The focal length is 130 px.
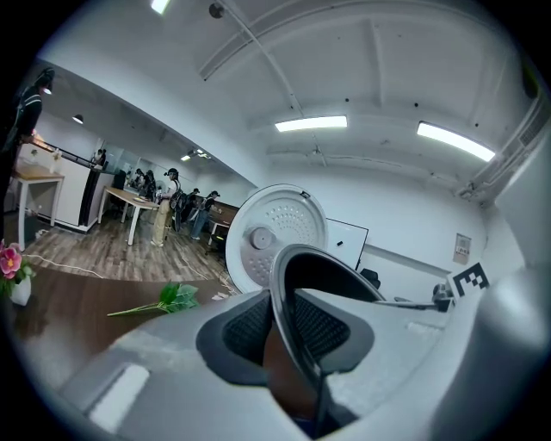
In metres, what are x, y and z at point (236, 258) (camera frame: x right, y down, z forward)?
(-0.079, 0.060, 0.220)

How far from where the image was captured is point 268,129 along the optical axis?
2513mm

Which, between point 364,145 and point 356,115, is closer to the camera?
point 356,115

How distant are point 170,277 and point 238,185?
11.073 feet

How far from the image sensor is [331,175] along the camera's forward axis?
2.809m

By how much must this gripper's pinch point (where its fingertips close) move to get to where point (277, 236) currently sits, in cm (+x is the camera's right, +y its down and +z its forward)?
(-1.5, -2.9, 16.6)

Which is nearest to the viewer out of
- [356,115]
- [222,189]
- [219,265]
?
[356,115]

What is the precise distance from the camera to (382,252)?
2094mm

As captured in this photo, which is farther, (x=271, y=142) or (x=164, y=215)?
(x=271, y=142)

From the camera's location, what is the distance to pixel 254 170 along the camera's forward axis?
3271mm

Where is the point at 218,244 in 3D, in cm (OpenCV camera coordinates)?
(-159.0, 48.6, 310.0)

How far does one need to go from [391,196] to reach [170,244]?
473.3 cm

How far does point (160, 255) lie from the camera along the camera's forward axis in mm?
1734

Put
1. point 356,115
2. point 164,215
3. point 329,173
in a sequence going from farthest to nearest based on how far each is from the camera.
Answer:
point 329,173, point 164,215, point 356,115

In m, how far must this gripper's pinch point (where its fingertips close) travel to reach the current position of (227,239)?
0.138

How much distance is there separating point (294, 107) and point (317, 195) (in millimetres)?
1885

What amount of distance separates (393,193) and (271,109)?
9.899 ft

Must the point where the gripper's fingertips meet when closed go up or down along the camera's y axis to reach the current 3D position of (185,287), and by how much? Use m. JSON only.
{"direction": "down", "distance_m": 0.155}

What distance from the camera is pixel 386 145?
5.921 ft

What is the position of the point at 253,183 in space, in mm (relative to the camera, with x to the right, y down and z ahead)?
(-739, -1117, 3390)

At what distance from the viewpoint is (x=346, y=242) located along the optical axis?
7.461ft

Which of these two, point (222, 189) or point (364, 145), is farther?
point (222, 189)

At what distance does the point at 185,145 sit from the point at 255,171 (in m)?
3.765

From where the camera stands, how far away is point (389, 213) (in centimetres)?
211.4

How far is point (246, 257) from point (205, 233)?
512.6cm

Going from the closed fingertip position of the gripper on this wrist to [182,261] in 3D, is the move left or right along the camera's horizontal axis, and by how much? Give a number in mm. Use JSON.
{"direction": "left", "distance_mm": 1761}

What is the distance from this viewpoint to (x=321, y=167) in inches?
116.12
